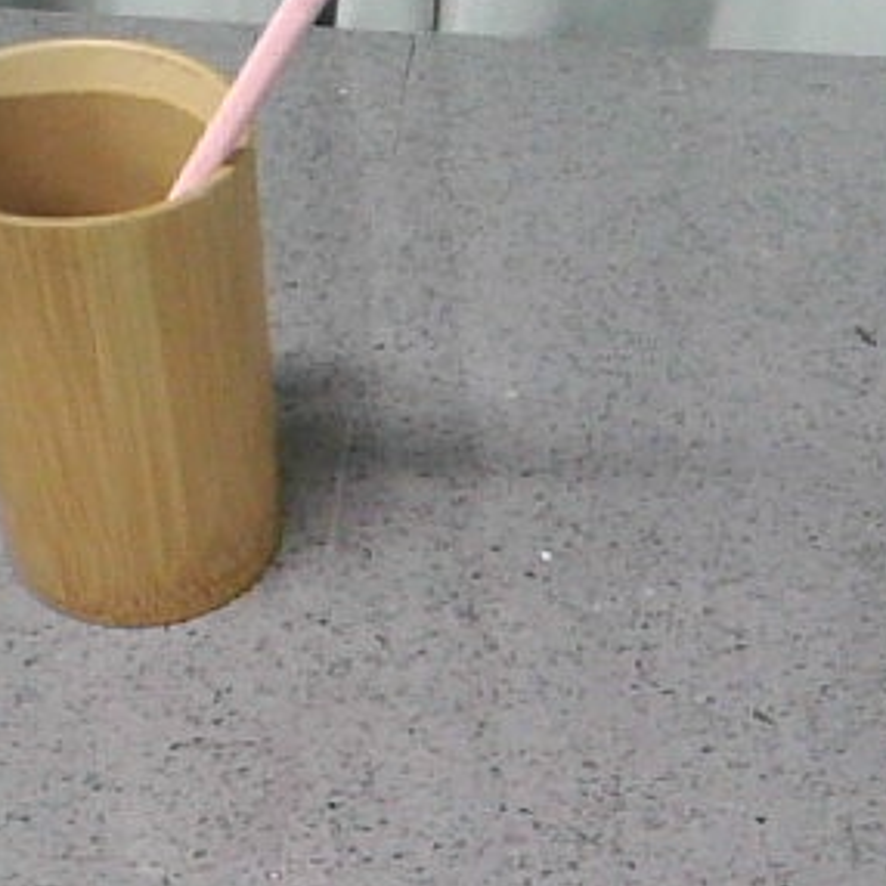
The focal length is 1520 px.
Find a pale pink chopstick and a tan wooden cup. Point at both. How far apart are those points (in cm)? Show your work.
Pale pink chopstick: pixel (292, 32), depth ≈ 30.8 cm
Tan wooden cup: pixel (100, 305), depth ≈ 33.7 cm
Offset across the image ≈ 6.6 cm
Depth offset = 33.7 - 30.8 = 2.9 cm
Straight-line distance = sqrt(offset across the image^2 + depth offset^2) = sqrt(6.6^2 + 2.9^2) = 7.2 cm
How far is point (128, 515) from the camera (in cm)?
38.7
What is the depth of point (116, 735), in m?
0.396
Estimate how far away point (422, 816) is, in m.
0.382
